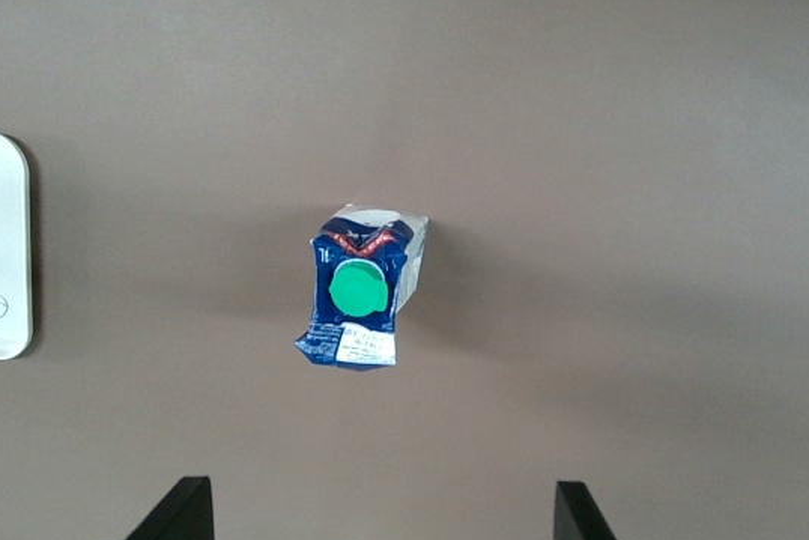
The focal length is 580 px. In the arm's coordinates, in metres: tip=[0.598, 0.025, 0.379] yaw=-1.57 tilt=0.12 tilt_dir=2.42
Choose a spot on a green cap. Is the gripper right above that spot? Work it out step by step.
Green cap: pixel (358, 288)
Going straight down, the gripper lands at: (443, 266)
Offset right in the picture ≈ -0.039 m
Offset up in the picture ≈ 0.023 m (as if seen from straight overhead; perspective puts the point's pixel below the landing spot)
Picture right, in the arm's axes = (cos(yaw), sin(yaw)) = (cos(-1.57), sin(-1.57)) = (0.001, -1.000)
Picture up, in the arm's axes = (-sin(yaw), cos(yaw)) = (1.000, 0.001)
Move = offset right · picture right + offset up · picture up = -0.039 · (0.001, -1.000) + 0.023 · (1.000, 0.001) = (0.023, 0.039) m
Goal = tip + move = (0.598, 0.025) + (0.023, 0.039) = (0.621, 0.064) m
Distance to move = √(0.023² + 0.039²) = 0.045 m
Lined up (within 0.02 m)? 0.045 ≥ 0.02, so no
